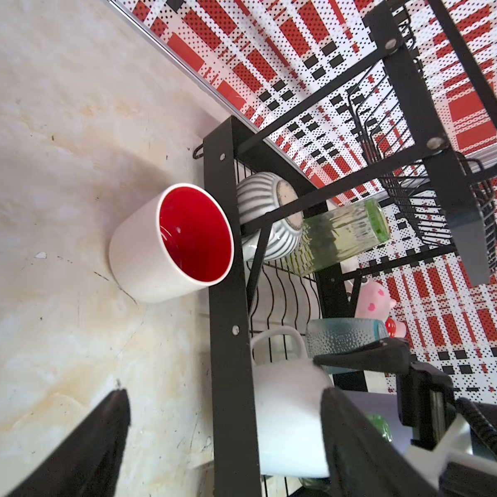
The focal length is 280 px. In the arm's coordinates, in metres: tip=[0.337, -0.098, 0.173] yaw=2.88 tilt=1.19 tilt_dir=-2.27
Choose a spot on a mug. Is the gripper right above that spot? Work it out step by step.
Mug: at (190, 242)
Going straight down, the gripper lands at: (54, 411)
Gap right in the picture ≈ 0.078 m
Gap up in the picture ≈ 0.143 m
Picture right, in the arm's axes = (cos(yaw), sin(yaw)) = (cos(2.88), sin(2.88)) = (-0.966, 0.259)
Picture up, in the arm's axes = (-sin(yaw), cos(yaw)) = (-0.259, -0.966)
Move = gap right × picture right + gap up × picture up = 0.078 × (-0.966, 0.259) + 0.143 × (-0.259, -0.966) = (-0.112, -0.118) m
Goal = tip + move = (0.337, -0.098) + (-0.112, -0.118) = (0.225, -0.216) m
Distance to move = √((-0.112)² + (-0.118)²) = 0.163 m
Lined up (within 0.02 m)? 0.163 ≥ 0.02, so no
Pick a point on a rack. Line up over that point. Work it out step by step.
Rack: at (435, 183)
Going straight down, the gripper lands at: (54, 411)
Gap right in the picture ≈ 0.123 m
Gap up in the picture ≈ 0.123 m
Picture right, in the arm's axes = (cos(yaw), sin(yaw)) = (cos(2.88), sin(2.88)) = (-0.966, 0.259)
Picture up, in the arm's axes = (-sin(yaw), cos(yaw)) = (-0.259, -0.966)
Move = gap right × picture right + gap up × picture up = 0.123 × (-0.966, 0.259) + 0.123 × (-0.259, -0.966) = (-0.151, -0.087) m
Goal = tip + move = (0.337, -0.098) + (-0.151, -0.087) = (0.186, -0.185) m
Distance to move = √((-0.151)² + (-0.087)²) = 0.174 m
Lined up already (within 0.02 m)? 0.174 ≥ 0.02, so no
